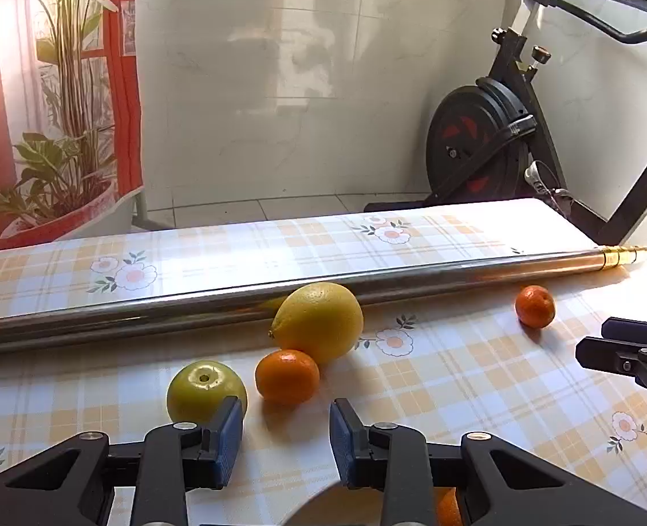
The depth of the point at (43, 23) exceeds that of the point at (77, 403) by 399 mm.
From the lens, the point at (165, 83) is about 1155 mm away.
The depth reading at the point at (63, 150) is 819 mm.
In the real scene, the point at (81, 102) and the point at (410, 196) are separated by 1262 mm, point to point.
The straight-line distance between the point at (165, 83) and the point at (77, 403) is 1157 mm.
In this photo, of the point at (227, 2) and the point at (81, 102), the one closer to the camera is the point at (81, 102).
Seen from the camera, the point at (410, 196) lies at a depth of 1710 mm.
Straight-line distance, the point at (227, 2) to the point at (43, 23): 602 mm.
